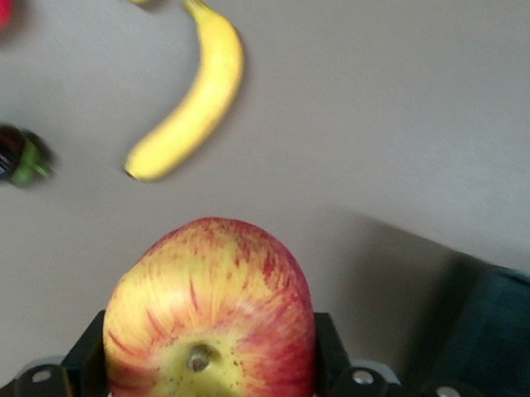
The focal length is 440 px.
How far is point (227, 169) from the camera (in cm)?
46.5
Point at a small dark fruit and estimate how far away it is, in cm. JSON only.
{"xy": [1, 153], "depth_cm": 42.6}
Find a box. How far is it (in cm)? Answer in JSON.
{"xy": [520, 354], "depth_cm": 46.6}
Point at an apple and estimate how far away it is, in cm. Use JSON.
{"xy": [209, 327], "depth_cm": 11.8}
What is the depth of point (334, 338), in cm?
13.7
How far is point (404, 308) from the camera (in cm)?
47.2
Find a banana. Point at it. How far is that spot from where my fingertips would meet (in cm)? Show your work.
Where the fingertips would meet: at (214, 345), depth ≈ 16.4 cm
Banana: at (193, 108), depth ≈ 42.2 cm
Forward = object depth − fingertip depth = 42.2 − 16.4 = 25.8 cm
Right of the fingertips ≈ -3.6 cm
Down from the fingertips ≈ -13.0 cm
Straight-line distance = √(forward² + right² + down²) = √(25.8² + (-3.6)² + (-13.0)²) = 29.1 cm
